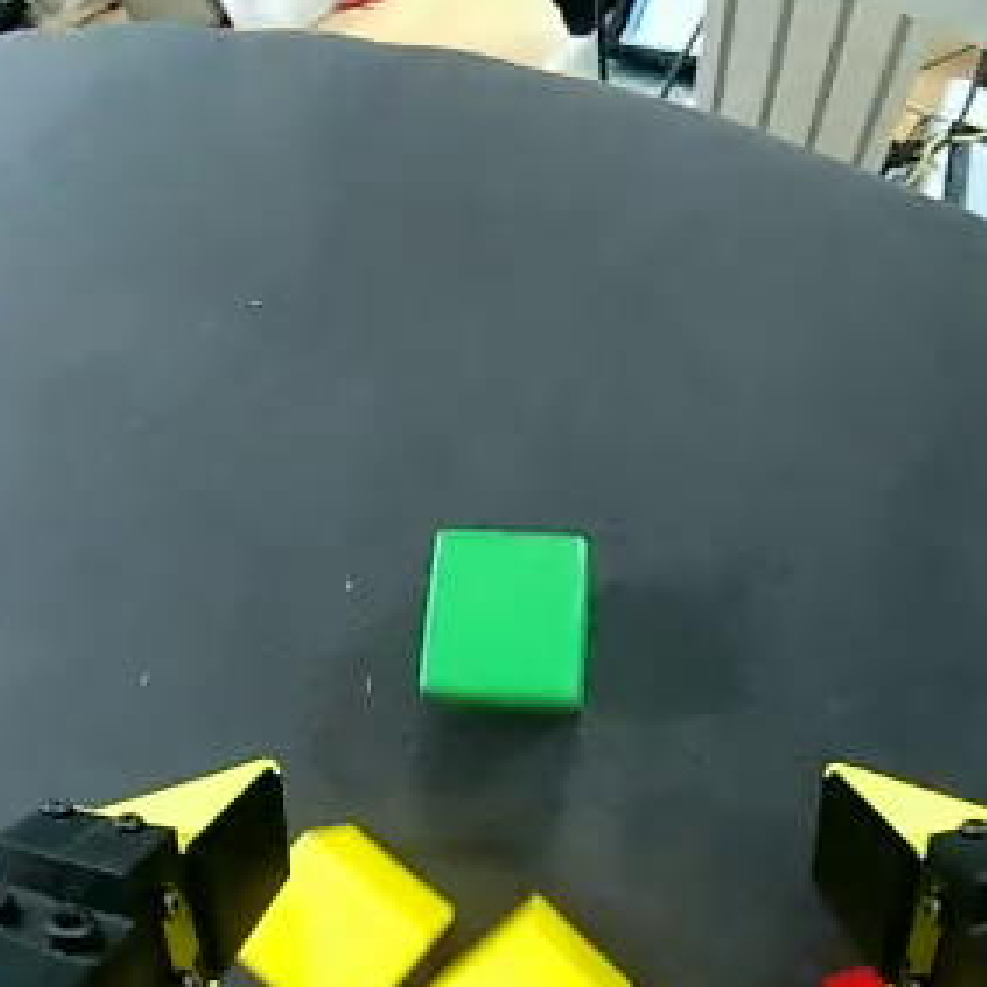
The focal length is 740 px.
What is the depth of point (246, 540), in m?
0.18
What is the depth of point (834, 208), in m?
0.20
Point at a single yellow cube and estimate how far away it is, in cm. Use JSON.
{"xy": [344, 925], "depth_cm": 11.7}
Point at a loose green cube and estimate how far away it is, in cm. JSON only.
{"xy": [512, 617], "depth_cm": 13.7}
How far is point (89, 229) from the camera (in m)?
0.23
